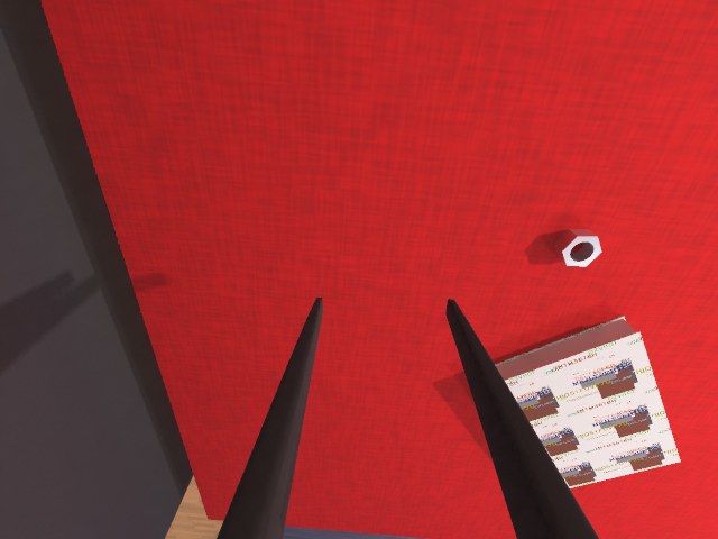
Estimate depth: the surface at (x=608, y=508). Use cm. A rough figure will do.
Roughly 47 cm.
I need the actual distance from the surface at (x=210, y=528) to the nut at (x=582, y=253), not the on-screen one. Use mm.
I'd say 2480 mm.
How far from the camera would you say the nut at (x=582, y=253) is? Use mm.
Estimated at 266 mm.
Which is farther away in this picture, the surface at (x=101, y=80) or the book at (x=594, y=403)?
The book at (x=594, y=403) sits farther back.
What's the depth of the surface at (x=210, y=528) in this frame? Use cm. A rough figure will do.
Close to 194 cm.
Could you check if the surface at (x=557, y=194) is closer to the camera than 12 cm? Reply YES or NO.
NO
